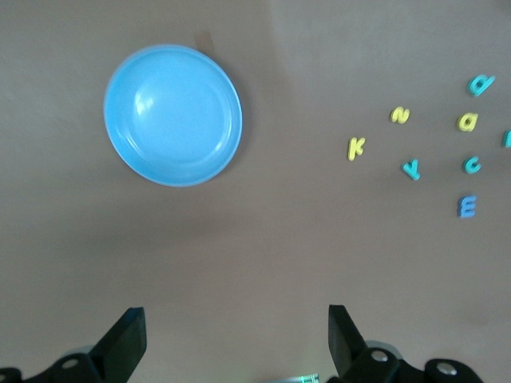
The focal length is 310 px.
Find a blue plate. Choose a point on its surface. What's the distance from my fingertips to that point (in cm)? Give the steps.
Where the fingertips would meet: pixel (238, 312), depth ≈ 16.4 cm
Blue plate: pixel (172, 108), depth ≈ 46.0 cm
Forward = object depth − fingertip depth = 46.0 − 16.4 = 29.6 cm
Right of the fingertips ≈ -11.7 cm
Down from the fingertips ≈ -19.2 cm
Distance = √(forward² + right² + down²) = √(29.6² + (-11.7)² + (-19.2)²) = 37.2 cm
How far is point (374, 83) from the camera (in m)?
0.464
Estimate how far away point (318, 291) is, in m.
0.571
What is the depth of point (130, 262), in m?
0.542
